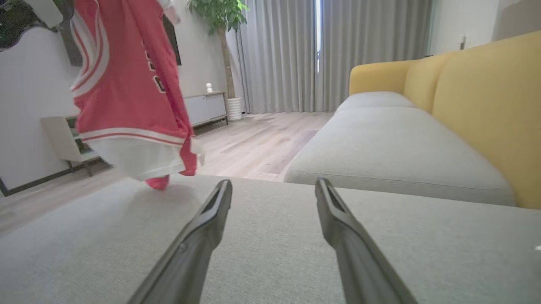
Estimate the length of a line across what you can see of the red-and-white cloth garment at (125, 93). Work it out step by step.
Physical size ≈ 15.9 cm
Edges: (74, 102), (179, 84)
Apparent size = √((179 − 74)² + (102 − 84)²) = 107 px
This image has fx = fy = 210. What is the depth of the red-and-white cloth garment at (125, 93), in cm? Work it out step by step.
Depth = focal length × physical size ÷ apparent size = 210 × 15.9 ÷ 107 = 31.2 cm
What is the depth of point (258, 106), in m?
4.036
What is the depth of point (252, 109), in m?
4.105
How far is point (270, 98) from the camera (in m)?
3.884
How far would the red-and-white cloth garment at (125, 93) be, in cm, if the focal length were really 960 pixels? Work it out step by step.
Depth = focal length × physical size ÷ apparent size = 960 × 15.9 ÷ 107 = 142.7 cm
